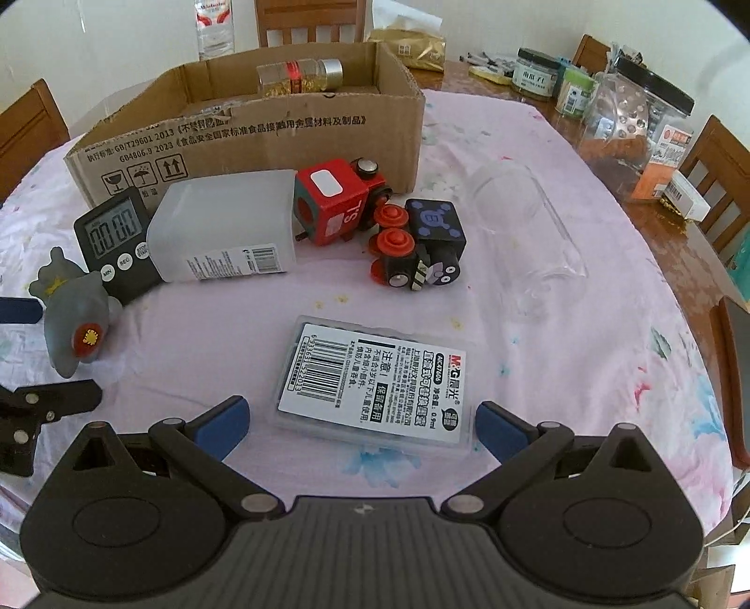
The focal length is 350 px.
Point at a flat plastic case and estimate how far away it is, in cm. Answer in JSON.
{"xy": [375, 384], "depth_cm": 15.5}
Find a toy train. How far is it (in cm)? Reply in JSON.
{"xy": [342, 202], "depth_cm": 16.1}
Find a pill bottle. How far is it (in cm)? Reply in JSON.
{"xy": [300, 75], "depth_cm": 29.1}
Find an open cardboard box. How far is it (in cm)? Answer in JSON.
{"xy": [253, 117], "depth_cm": 16.9}
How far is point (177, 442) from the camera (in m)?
0.074
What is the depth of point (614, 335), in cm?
17.4
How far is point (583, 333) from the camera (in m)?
0.174
